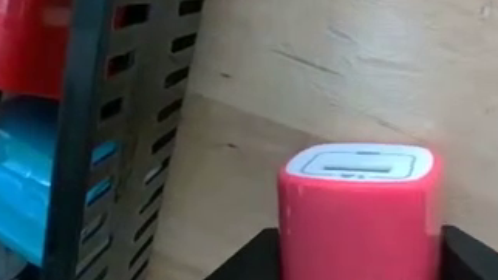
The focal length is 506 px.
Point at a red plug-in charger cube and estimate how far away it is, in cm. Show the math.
Position in the image: (359, 254)
Edges: (282, 269), (439, 271)
Apparent span = sqrt((439 - 282)^2 + (271 - 269)^2) = 157 px
Real span ≈ 2.9 cm
Distance from the camera = focal length * real span / apparent span = 506 * 2.9 / 157 = 9.3 cm
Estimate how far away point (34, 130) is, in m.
0.098
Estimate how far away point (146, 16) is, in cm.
7.8
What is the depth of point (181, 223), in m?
0.128
